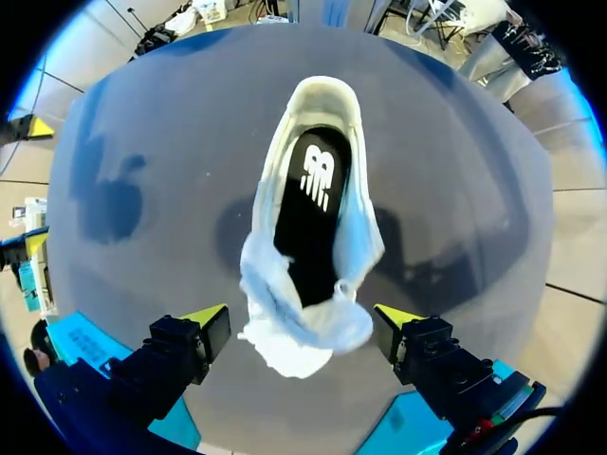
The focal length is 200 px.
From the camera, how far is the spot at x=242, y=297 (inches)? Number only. 9.0
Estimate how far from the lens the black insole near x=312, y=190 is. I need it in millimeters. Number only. 186
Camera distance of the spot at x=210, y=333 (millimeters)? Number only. 75
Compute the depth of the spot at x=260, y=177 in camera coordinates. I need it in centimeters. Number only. 22.1
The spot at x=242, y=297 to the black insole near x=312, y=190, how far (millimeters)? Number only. 151
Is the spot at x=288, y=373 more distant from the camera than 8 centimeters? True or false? true
